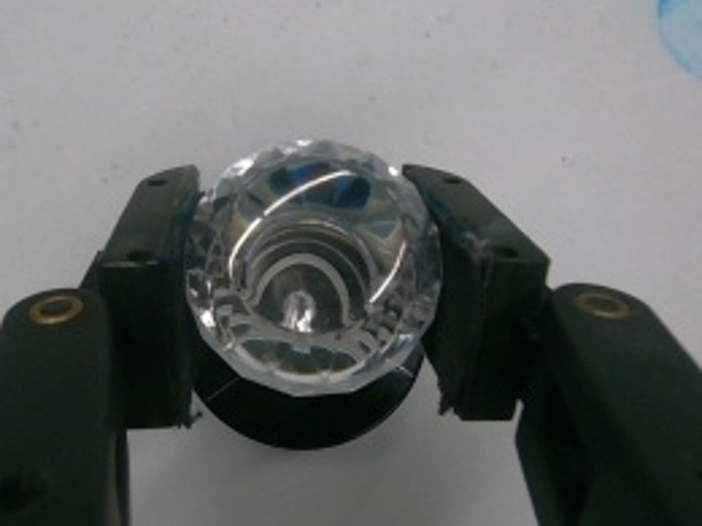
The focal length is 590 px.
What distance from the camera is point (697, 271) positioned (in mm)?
158

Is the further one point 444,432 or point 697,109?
point 697,109

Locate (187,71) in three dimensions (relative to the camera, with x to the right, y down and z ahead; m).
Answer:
(-0.048, -0.056, 0.164)

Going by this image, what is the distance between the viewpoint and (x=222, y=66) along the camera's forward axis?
0.165 meters

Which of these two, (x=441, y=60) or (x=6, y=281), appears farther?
(x=441, y=60)

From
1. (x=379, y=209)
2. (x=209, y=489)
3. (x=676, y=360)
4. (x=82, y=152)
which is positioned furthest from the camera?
(x=82, y=152)

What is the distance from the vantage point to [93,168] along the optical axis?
0.505ft

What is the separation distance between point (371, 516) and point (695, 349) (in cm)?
8.8

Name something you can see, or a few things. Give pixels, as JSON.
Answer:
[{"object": "clear faceted stamp", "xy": [314, 263]}]

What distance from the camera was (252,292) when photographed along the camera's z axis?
0.294 feet

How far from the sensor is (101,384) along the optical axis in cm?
6.1

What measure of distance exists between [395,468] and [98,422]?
0.314 feet

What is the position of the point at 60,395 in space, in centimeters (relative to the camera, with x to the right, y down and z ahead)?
(-3.1, 1.4, 5.9)

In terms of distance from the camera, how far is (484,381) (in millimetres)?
90

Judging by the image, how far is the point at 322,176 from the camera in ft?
0.308

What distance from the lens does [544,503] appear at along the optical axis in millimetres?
80

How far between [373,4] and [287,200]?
10.6cm

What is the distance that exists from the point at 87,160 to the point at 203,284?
89mm
